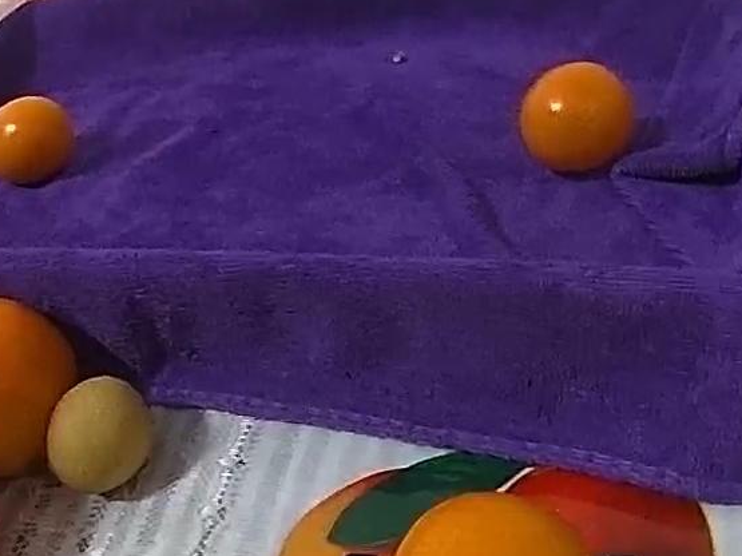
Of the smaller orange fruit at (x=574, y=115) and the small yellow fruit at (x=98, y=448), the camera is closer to the small yellow fruit.
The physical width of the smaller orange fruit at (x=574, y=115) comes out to 3.2 cm.
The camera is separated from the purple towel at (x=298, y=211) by 23.1 cm.
